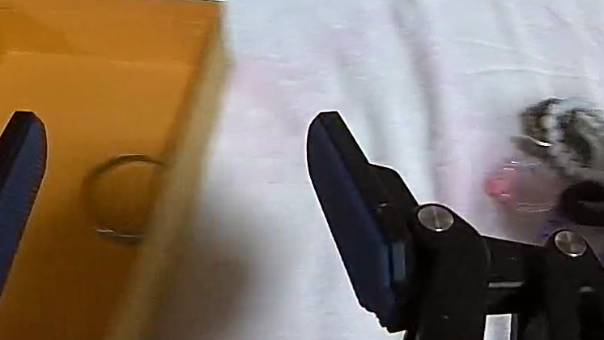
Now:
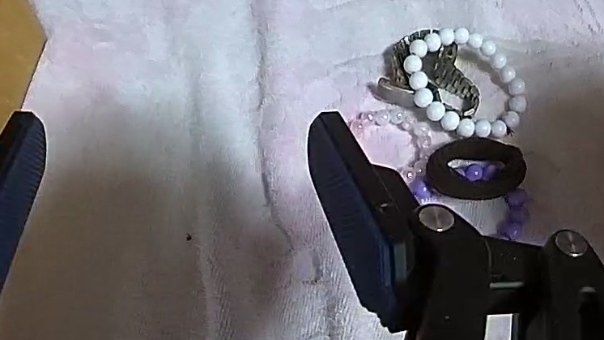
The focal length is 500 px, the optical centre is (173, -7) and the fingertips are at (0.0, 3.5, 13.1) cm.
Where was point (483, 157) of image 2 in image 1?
[599, 198]
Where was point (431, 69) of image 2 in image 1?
[560, 128]
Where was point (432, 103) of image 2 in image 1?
[560, 154]
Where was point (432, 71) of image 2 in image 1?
[561, 130]
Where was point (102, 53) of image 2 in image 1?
[287, 89]
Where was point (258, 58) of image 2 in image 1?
[426, 107]
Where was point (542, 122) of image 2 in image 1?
out of view
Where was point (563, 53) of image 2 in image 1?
out of view
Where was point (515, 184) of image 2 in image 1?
out of view
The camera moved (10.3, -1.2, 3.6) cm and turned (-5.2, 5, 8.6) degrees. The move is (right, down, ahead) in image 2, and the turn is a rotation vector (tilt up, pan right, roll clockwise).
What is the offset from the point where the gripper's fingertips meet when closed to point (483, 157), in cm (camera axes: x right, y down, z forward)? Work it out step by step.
Match in image 1: (599, 198)
Lens distortion: too large to triangulate
Depth by eye ≈ 19.2 cm
Right of the camera ≈ 14.6 cm
Down from the camera ≈ 7.7 cm
Offset = (right, down, depth) − fingertips = (14.6, 7.7, 19.2) − (0.0, 3.5, 13.1) = (14.6, 4.2, 6.1) cm
Between the fingers? no
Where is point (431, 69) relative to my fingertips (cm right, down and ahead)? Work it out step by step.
Match in image 1: (560, 128)
Lens distortion: too large to triangulate
Depth by eye ≈ 23.1 cm
Right of the camera ≈ 13.3 cm
Down from the camera ≈ 3.9 cm
Offset = (right, down, depth) − fingertips = (13.3, 3.9, 23.1) − (0.0, 3.5, 13.1) = (13.3, 0.4, 10.0) cm
Between the fingers? no
